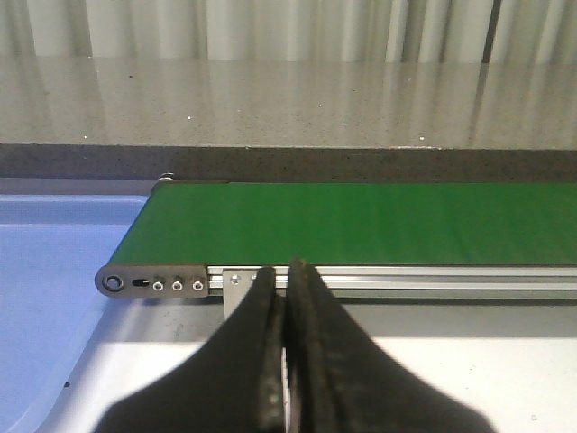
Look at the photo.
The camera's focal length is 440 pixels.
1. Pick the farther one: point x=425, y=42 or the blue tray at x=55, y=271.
Point x=425, y=42.
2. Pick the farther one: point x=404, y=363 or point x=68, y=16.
Point x=68, y=16.
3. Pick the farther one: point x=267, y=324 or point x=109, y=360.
Point x=109, y=360.
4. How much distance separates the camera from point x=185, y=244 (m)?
0.356 m.
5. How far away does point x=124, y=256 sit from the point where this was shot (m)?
0.339 m.
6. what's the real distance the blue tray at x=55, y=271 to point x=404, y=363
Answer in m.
0.335 m.
